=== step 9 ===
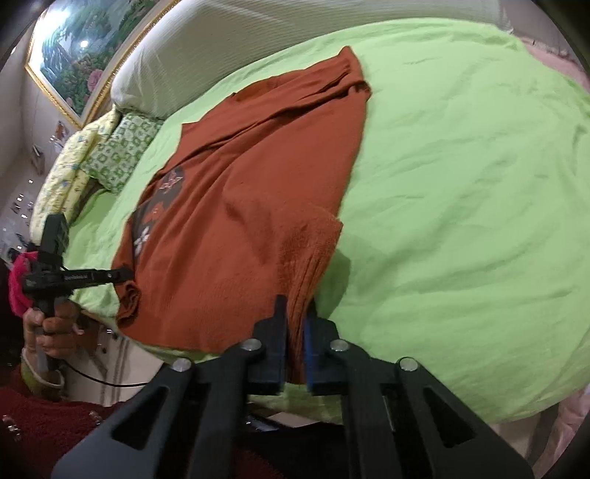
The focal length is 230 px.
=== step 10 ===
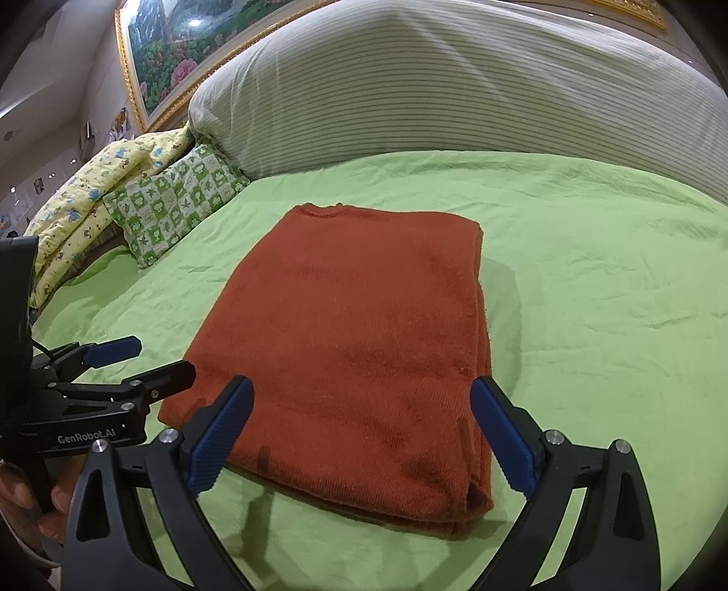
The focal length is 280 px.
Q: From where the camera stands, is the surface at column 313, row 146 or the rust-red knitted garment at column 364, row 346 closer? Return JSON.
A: {"estimate": "rust-red knitted garment at column 364, row 346"}
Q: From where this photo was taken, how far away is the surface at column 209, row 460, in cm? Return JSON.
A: {"estimate_cm": 6.6}
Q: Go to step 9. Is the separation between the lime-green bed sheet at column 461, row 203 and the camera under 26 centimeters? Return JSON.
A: {"estimate": true}
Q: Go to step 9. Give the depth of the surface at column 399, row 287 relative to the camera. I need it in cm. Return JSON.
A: {"estimate_cm": 10.9}
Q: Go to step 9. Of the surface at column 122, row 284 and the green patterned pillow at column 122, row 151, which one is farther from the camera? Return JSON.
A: {"estimate": "green patterned pillow at column 122, row 151"}
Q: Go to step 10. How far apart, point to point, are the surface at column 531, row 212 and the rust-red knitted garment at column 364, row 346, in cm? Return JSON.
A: {"estimate_cm": 27.2}
